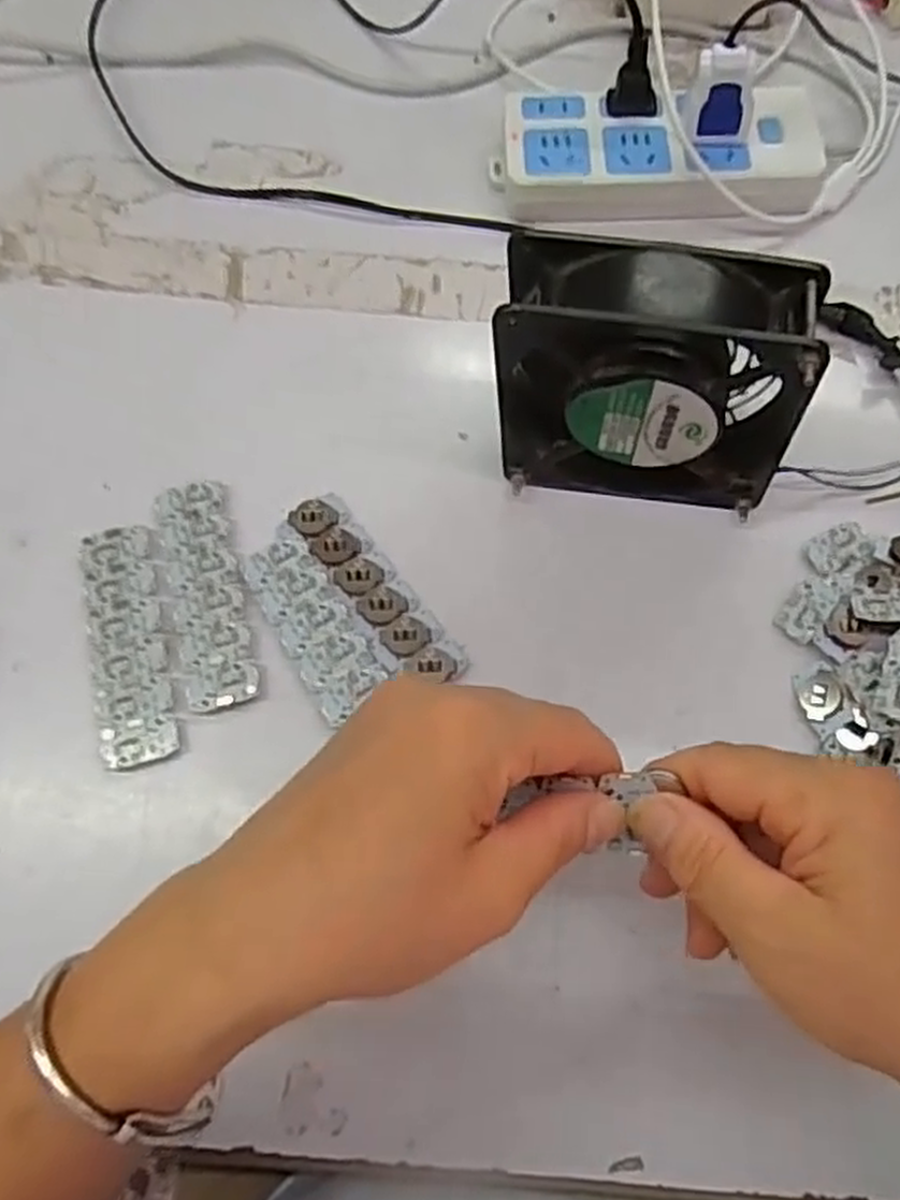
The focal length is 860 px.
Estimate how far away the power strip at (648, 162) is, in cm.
46.5
